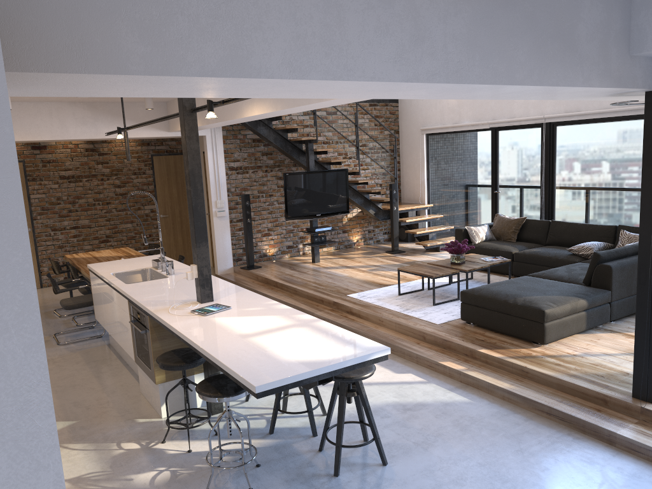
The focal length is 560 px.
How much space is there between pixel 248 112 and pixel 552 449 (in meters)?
4.45

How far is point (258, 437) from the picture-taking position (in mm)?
4040

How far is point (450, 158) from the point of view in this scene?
32.9 feet

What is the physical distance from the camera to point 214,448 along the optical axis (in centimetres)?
360

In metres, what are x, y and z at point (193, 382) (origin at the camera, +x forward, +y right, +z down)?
(4.02, -0.94, 0.92)

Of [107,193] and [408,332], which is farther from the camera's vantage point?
[107,193]

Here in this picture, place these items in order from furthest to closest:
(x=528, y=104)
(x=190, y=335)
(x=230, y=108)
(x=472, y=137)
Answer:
(x=472, y=137) > (x=528, y=104) > (x=230, y=108) > (x=190, y=335)

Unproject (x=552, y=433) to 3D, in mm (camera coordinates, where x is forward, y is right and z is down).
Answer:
(3873, 1557, 1240)

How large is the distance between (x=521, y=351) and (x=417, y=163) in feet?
20.8

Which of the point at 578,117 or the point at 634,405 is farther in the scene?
the point at 578,117

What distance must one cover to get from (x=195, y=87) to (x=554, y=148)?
7.25 metres

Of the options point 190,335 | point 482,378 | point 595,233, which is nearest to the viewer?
point 190,335

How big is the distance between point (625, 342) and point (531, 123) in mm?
4471

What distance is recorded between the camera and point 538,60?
2820 millimetres

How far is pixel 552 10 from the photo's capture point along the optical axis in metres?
2.83

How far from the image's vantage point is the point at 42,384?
3.33 feet

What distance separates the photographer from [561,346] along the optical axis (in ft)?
16.2

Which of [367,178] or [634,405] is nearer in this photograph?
[634,405]

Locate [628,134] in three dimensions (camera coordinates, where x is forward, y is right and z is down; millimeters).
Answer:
(7341, 3928, -1549)

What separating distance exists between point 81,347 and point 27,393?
18.9 feet

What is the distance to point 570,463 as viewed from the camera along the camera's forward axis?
11.5ft

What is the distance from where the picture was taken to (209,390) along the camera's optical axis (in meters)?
3.33

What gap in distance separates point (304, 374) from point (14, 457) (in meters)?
1.88
